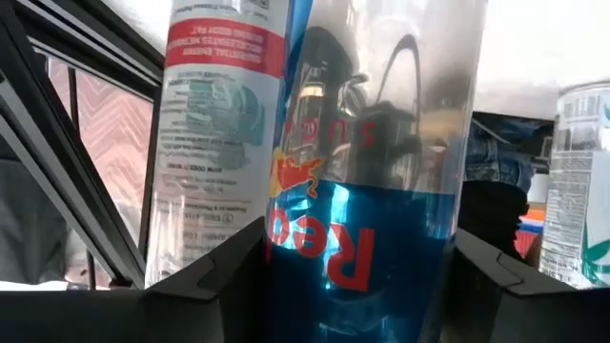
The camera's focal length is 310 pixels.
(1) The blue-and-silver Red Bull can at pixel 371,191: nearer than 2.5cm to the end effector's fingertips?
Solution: No.
